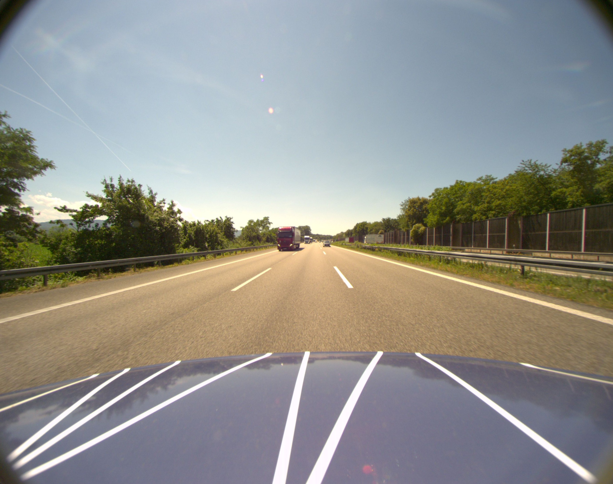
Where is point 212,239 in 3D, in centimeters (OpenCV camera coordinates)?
(-1198, -62, 2711)

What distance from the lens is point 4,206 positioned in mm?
8425

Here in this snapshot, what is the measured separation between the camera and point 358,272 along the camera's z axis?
35.9 ft

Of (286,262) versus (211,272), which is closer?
(211,272)

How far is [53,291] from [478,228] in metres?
48.9

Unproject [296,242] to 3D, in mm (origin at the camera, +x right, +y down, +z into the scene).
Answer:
(-1995, -403, 37204)

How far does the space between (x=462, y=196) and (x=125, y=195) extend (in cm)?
5732

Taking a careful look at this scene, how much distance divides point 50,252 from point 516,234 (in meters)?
48.3

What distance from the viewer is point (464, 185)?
43.3m

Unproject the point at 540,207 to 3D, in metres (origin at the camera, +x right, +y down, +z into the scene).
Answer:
(31.31, -5.03, 29.00)

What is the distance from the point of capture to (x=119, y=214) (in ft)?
48.4

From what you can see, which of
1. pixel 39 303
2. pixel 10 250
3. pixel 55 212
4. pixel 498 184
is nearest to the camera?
pixel 39 303

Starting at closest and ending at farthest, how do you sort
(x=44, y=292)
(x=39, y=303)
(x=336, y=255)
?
(x=39, y=303), (x=44, y=292), (x=336, y=255)

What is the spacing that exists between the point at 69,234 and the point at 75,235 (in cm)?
390

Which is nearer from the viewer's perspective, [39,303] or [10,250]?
[39,303]

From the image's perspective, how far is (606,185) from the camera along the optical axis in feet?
73.4

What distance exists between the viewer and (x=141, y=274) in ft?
38.4

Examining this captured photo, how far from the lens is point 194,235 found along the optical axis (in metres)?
24.7

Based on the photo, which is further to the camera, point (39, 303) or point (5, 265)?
point (5, 265)

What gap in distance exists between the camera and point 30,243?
10244mm

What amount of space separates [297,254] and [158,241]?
44.1 ft

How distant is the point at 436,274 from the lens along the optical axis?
9.79 meters

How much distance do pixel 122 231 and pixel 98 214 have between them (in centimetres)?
265
